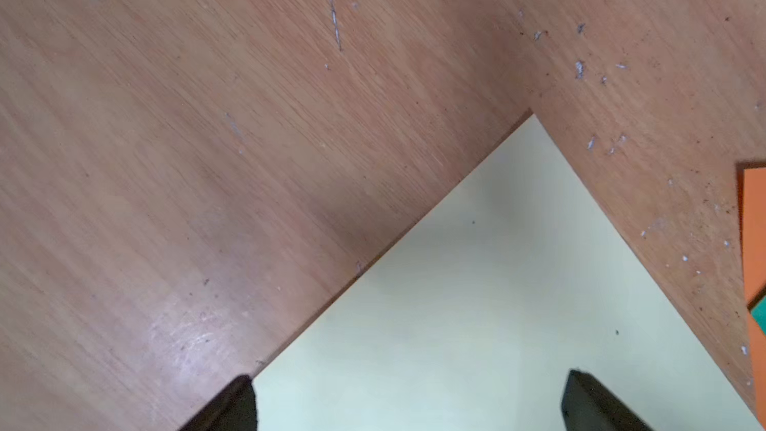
how far left-right is the cream paper at (461,310) relative to the hand
Report lengths in inches.
1.0 inches right
What is the projected distance from the fingertips to the cream paper at (461,310) along the approach direction in inches?
2.2 inches
